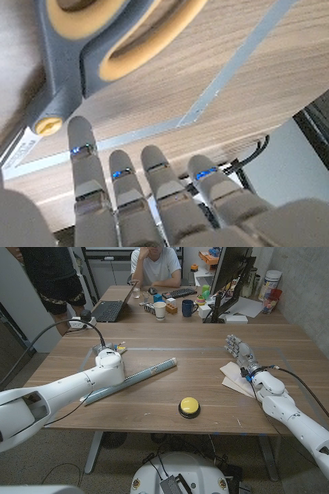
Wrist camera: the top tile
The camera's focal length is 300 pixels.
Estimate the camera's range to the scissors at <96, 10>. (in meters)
about 0.126 meters
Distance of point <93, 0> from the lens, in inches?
about 5.2 inches
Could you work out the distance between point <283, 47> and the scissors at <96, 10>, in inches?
about 7.4 inches
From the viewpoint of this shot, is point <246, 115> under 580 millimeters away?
yes
